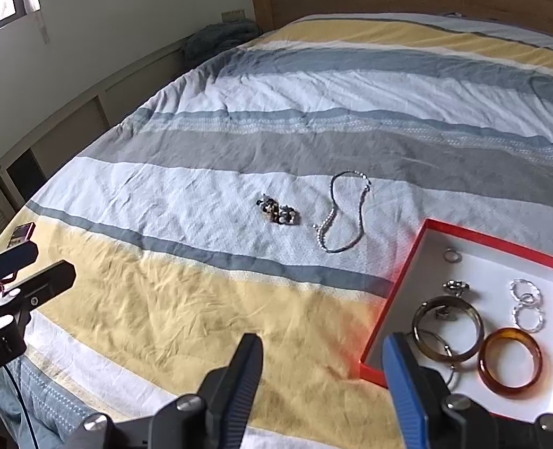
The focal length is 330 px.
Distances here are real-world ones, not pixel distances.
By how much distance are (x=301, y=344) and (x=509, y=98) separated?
2.764ft

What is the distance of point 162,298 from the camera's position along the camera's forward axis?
394 millimetres

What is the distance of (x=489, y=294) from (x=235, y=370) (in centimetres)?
32.8

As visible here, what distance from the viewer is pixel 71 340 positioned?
1.210 ft

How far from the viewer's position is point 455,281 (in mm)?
308

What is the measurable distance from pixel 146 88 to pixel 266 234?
1.645m

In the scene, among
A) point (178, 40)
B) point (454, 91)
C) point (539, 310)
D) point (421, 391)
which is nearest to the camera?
point (421, 391)

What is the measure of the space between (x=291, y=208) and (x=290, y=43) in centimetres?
116.0

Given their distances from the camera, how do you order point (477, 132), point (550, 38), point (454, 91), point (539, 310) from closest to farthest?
point (539, 310), point (477, 132), point (454, 91), point (550, 38)

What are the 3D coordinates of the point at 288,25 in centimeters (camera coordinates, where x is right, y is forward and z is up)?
(2.7, 141.9, 99.8)

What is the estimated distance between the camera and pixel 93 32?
1226 mm

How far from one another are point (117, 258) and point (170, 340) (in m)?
0.186

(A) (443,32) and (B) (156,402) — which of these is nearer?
(B) (156,402)

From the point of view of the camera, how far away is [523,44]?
95.9cm

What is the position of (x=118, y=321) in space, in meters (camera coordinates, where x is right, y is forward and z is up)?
(-0.213, 0.382, -0.121)

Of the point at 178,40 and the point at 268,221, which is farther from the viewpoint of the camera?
the point at 178,40

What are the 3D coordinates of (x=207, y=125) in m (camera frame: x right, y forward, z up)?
(-0.175, 0.772, 0.245)

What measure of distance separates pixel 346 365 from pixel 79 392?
322 mm

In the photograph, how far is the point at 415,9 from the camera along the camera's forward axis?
52.56 inches

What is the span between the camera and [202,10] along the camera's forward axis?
1.815 metres

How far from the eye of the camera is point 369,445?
0.735 feet

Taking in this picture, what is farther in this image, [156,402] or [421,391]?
[156,402]

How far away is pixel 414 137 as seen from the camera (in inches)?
21.91
